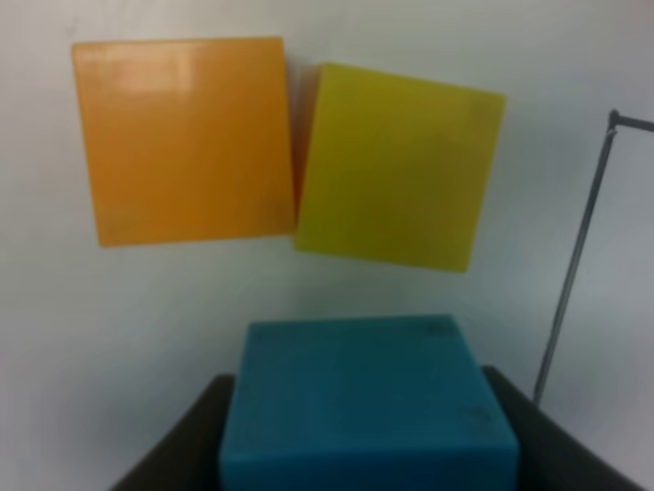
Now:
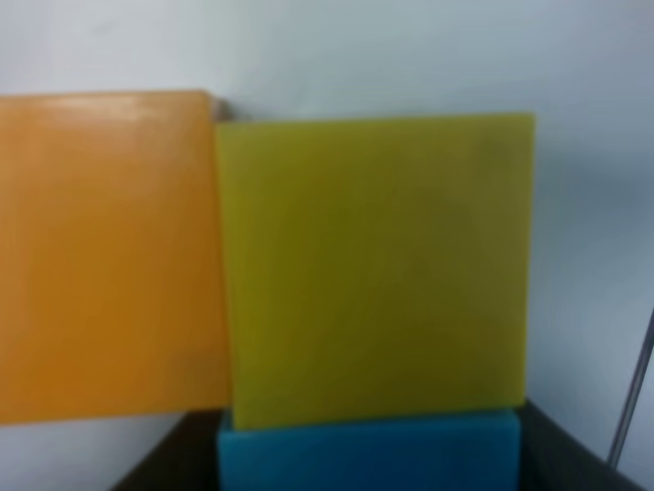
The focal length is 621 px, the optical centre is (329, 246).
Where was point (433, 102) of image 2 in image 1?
[427, 20]
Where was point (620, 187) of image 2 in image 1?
[557, 83]
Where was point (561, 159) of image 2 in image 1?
[516, 62]
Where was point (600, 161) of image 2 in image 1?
[543, 64]
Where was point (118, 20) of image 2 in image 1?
out of view
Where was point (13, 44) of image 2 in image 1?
out of view
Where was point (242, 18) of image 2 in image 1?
out of view
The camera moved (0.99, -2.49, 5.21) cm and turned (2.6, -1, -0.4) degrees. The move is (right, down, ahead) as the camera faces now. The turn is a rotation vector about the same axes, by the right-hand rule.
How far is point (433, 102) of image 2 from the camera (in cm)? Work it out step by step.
Match in image 1: (427, 20)
Lens distortion: small
Corrected for the turn = (427, 20) rotated by (-2.6, 1, 0.4) degrees = (438, 52)
Disparity in y = 52 - 102 = -50 px
Pixels from centre = 52 - 246 = -194 px
Depth = (focal length * move down - pixels from centre * move ahead) / disparity = (621 * (-2.49) - (-194) * 5.21) / (-50) = (-1546.29 - (-1010.74)) / (-50) = -535.55 / (-50) = 10.7 cm
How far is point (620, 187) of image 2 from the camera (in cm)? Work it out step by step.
Match in image 1: (557, 83)
Lens distortion: small
Corrected for the turn = (557, 83) rotated by (-2.6, 1, 0.4) degrees = (568, 113)
Disparity in y = 113 - 187 = -74 px
Pixels from centre = 113 - 246 = -133 px
Depth = (focal length * move down - pixels from centre * move ahead) / disparity = (621 * (-2.49) - (-133) * 5.21) / (-74) = (-1546.29 - (-692.93)) / (-74) = -853.36 / (-74) = 11.5 cm
